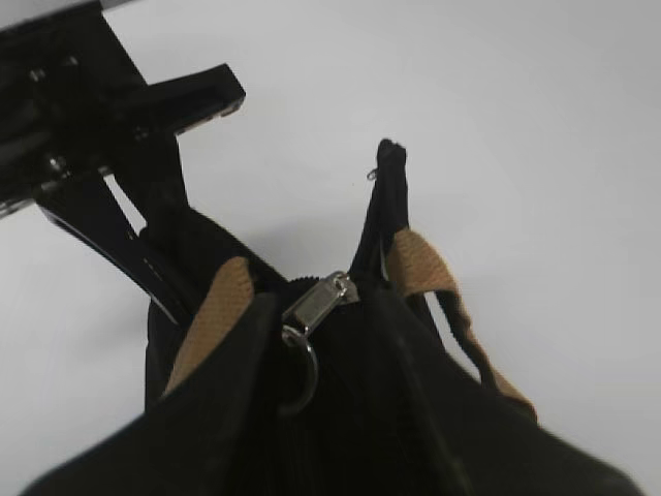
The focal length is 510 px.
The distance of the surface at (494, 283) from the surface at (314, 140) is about 185 mm.
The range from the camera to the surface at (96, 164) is 203 mm.
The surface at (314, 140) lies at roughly 427 mm from the camera.
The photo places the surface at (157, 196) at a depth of 193 mm.
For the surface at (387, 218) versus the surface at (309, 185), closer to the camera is the surface at (387, 218).
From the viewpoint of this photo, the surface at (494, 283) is 362 mm away.
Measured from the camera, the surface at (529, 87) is 485 mm away.
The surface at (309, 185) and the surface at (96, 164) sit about 211 mm from each other.
